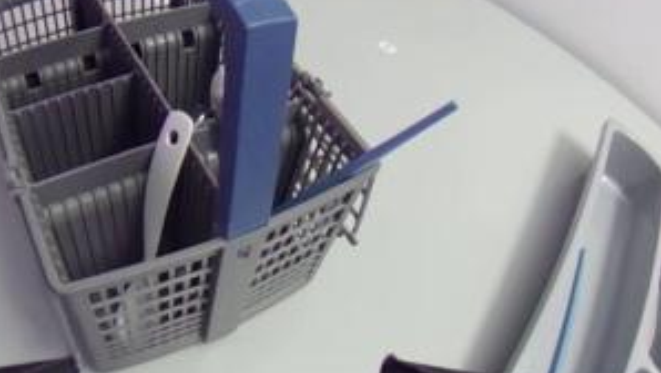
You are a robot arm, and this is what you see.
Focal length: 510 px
1. From this vantage point, how far off is point x=482, y=298 (centimetres)? Leave out the unit.
34.9
2. In three-dimensional space, how far apart are point x=482, y=298 and point x=27, y=72 (centimetres)? Leave out the unit.
33.3
3. How far is point x=553, y=300 located from point x=229, y=109 (centimetres)? Leave out the unit.
26.0
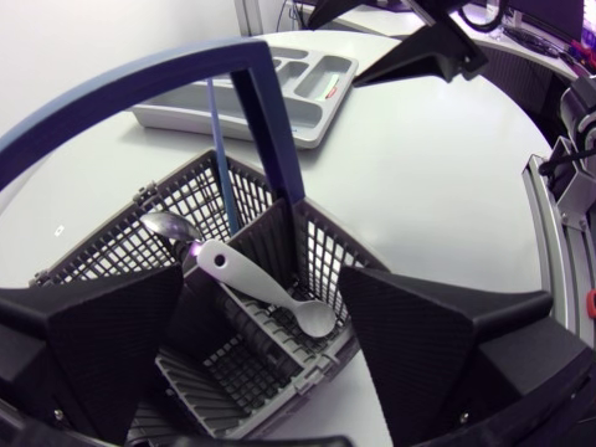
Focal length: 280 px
4. From this vantage point, how far off is point x=384, y=216 (centimetres)? Leave out the unit.
28.8
5. In three-dimensional space, how far apart are point x=478, y=236 and point x=88, y=149 (centimetres)? Leave out the unit.
64.1
6. How far is point x=289, y=109 located from point x=484, y=211 (centimetres)? Leave out the unit.
29.8
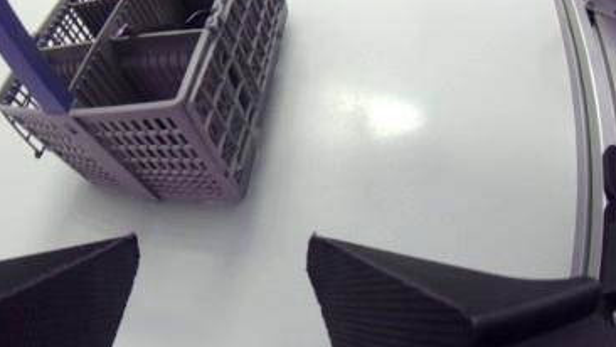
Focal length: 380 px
7. From this vantage point, how far off is point x=155, y=231 (centimetres)? Leave out the unit.
25.9
8. In three-dimensional space, how far apart are point x=332, y=86 and point x=155, y=231 (centimetres)? Leave out the unit.
17.7
9. How far is point x=91, y=142 located from point x=130, y=32 (centimetres)? Leave out the unit.
7.8
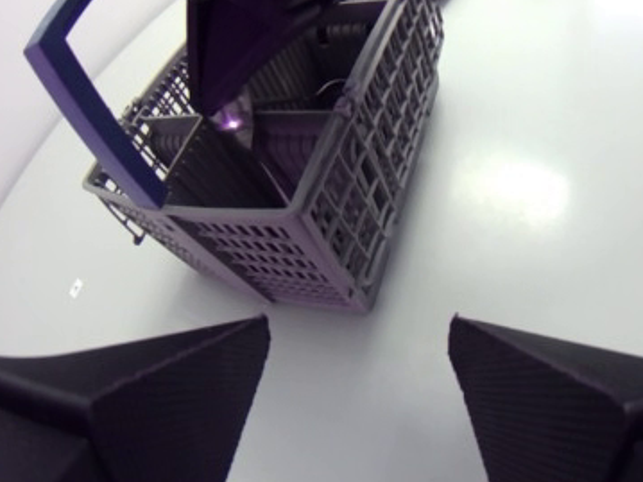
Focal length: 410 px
10. From this vantage point, how far off is point x=310, y=448 (centimetres)? Leave out the unit.
21.1
11. In three-dimensional space, how far apart are point x=574, y=205 and point x=359, y=113 (centimetres)? Leave out the unit.
15.4
12. How far is point x=373, y=430 located from point x=310, y=448 (centimetres)? Leave out the unit.
3.8
